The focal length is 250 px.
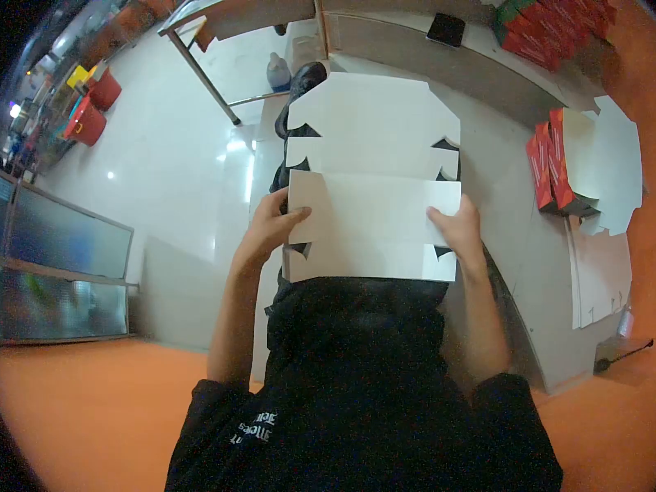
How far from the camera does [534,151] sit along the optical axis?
0.409 m

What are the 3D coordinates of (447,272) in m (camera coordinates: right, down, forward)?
(0.198, 0.044, 0.383)

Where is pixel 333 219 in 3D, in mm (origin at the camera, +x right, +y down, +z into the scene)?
(8, -41, 392)

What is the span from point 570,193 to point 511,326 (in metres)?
0.293

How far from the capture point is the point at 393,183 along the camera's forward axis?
395 millimetres

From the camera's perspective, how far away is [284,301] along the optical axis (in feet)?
1.329

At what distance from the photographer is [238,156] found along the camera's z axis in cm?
123.0

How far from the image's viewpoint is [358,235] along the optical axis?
39.6 cm

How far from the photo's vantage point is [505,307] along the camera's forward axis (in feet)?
1.272

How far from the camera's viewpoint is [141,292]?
4.088 ft

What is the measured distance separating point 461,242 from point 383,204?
13.9 centimetres

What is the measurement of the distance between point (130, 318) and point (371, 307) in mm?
1504

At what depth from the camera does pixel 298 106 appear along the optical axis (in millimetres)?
370

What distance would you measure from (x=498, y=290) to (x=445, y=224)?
0.196m

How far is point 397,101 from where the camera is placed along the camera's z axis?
0.366 meters

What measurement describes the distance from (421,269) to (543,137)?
0.419 metres

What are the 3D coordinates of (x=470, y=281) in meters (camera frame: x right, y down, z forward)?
(0.204, 0.051, 0.316)

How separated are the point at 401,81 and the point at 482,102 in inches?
11.44
